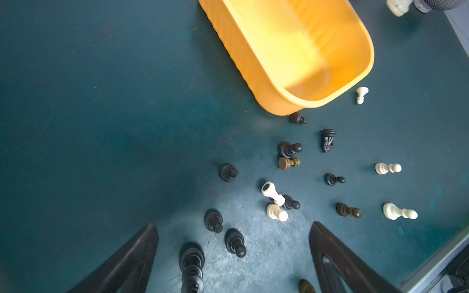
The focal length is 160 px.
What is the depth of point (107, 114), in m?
0.18
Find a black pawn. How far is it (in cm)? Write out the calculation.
Position in the image: (235, 242)
Endpoints: (225, 245), (244, 241)
Apparent size = √((244 − 225)² + (245 − 241)²) = 19 px
True size ≈ 2.0 cm
Depth = focal length × true size / apparent size = 160 × 2.0 / 19 = 16.8 cm
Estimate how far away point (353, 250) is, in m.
0.22
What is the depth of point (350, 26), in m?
0.21
